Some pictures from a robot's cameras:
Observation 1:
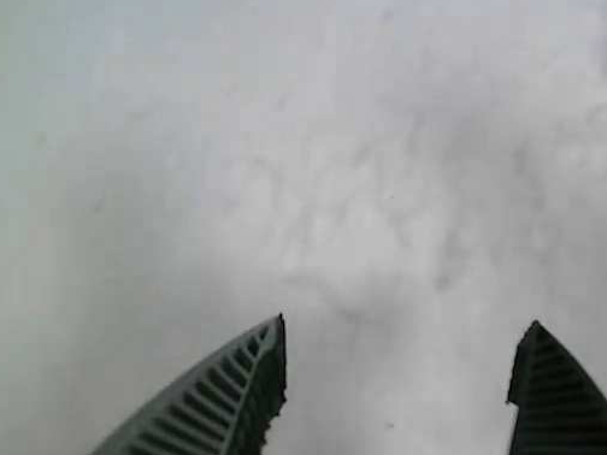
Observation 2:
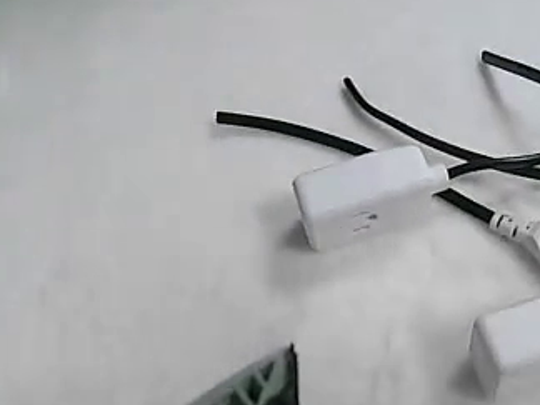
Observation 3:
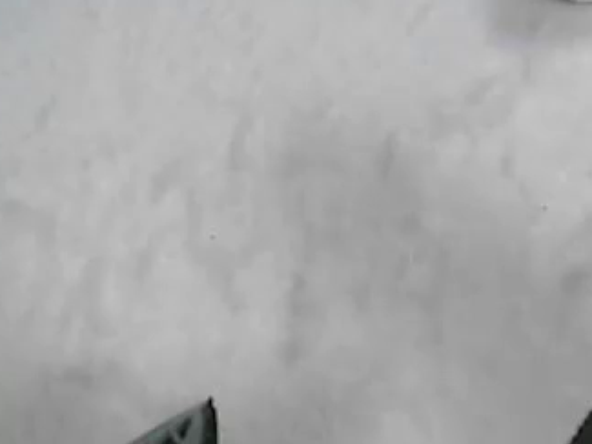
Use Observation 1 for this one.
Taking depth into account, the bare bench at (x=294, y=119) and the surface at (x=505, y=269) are 0.081 m apart.
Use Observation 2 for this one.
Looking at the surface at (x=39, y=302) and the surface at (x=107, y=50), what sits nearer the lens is the surface at (x=39, y=302).
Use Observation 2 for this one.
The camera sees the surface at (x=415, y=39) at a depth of 0.285 m.
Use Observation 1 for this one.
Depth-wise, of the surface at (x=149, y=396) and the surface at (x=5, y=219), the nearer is the surface at (x=149, y=396).
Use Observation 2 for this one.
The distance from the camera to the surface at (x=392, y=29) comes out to 0.289 m.
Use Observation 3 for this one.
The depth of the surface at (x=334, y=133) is 0.184 m.
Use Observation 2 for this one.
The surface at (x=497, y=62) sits 0.271 m from the camera.
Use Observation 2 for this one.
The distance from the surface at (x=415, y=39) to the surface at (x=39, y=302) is 0.165 m.
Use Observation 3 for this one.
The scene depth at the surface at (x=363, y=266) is 0.173 m.
